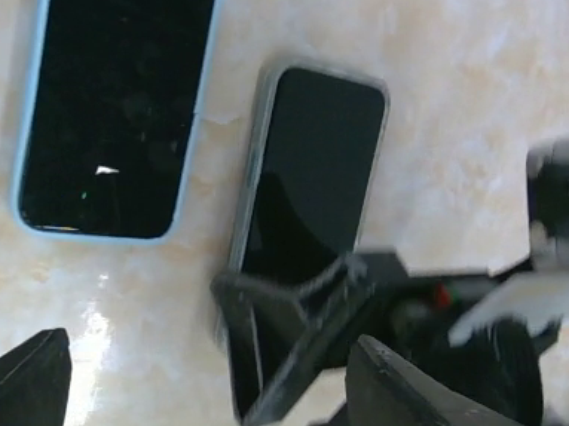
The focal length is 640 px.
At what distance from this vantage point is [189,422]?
32.8 centimetres

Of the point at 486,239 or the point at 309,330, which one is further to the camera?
the point at 486,239

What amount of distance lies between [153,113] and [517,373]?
0.17m

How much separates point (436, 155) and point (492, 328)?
0.560 ft

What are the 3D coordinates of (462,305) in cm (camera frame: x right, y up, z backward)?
(5.8, -3.1, -22.0)

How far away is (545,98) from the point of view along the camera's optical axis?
0.42 m

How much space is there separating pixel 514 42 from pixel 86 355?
29.8cm

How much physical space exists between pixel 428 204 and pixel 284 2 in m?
0.15

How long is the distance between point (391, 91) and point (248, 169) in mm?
94

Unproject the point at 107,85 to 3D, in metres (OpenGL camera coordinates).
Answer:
(-0.073, 0.052, -0.260)

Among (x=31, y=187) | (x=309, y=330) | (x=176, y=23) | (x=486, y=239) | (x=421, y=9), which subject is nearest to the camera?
(x=309, y=330)

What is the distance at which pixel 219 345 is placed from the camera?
0.33 m

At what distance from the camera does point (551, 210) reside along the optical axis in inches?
7.88

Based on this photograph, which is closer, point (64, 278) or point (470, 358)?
point (470, 358)

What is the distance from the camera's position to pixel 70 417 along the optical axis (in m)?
0.29

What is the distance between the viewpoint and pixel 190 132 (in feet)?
0.95

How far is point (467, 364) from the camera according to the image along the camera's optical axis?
8.97 inches

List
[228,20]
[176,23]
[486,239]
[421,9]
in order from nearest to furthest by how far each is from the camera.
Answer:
[176,23]
[228,20]
[421,9]
[486,239]

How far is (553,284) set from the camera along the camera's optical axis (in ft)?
0.67

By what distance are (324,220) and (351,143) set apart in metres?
0.04

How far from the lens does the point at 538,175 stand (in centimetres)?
20.3

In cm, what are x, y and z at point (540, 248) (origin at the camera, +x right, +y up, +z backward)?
(7.6, -1.1, -20.4)

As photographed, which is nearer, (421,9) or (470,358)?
(470,358)
